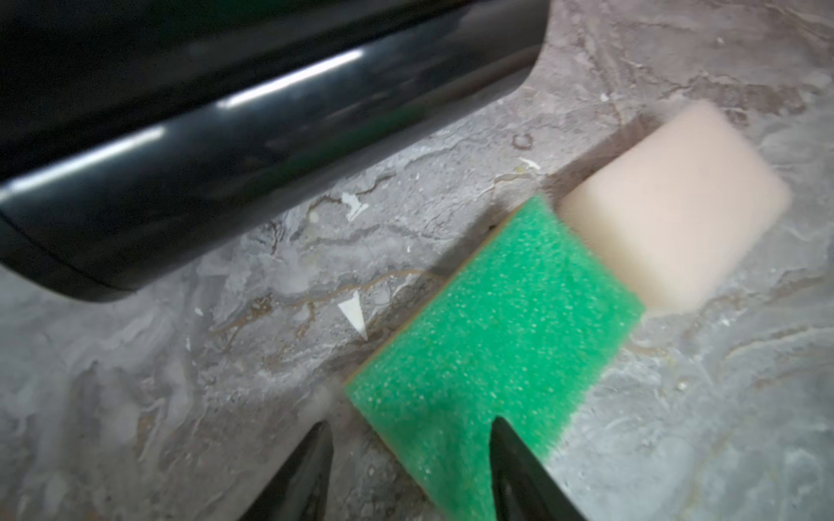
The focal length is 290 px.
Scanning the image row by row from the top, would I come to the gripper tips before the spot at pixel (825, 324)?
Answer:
No.
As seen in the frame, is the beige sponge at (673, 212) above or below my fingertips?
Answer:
In the frame, the beige sponge at (673, 212) is above the fingertips.
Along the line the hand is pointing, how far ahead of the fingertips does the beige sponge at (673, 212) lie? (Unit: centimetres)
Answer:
It's 7.2 centimetres.
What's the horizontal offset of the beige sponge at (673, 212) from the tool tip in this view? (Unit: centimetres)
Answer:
Around 12.5 centimetres right.
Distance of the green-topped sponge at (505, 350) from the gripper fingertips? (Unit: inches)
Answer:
The fingertips are 1.8 inches from the green-topped sponge at (505, 350).
